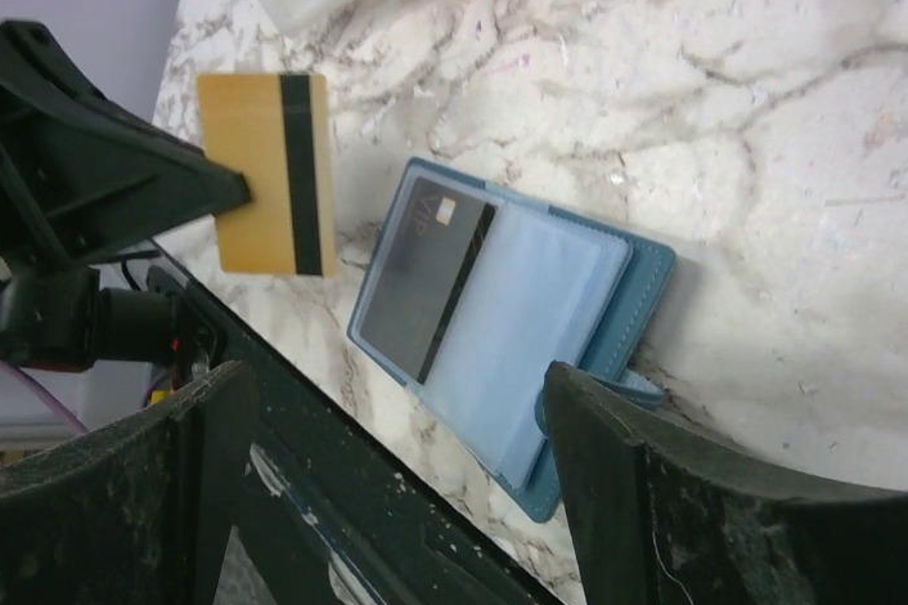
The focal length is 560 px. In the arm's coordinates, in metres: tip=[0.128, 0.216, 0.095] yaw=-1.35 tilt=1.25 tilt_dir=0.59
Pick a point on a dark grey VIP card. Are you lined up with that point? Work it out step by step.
Dark grey VIP card: pixel (446, 219)
Spot straight below the gripper: (577, 386)
Error right in the picture ~ -0.051 m
Error up in the picture ~ 0.077 m
Picture right, in the arm's axes = (cos(yaw), sin(yaw)) = (cos(-1.35), sin(-1.35)) = (0.219, -0.976)
Picture up, in the arm's axes = (-sin(yaw), cos(yaw)) = (0.976, 0.219)
Move = error right * picture right + error up * picture up = -0.051 * (0.219, -0.976) + 0.077 * (0.976, 0.219) = (0.064, 0.067) m
Target = tip + move = (0.128, 0.216) + (0.064, 0.067) = (0.192, 0.283) m
Length of the move = sqrt(0.064**2 + 0.067**2) = 0.093 m
Lined up (within 0.02 m)? 0.093 >= 0.02, so no
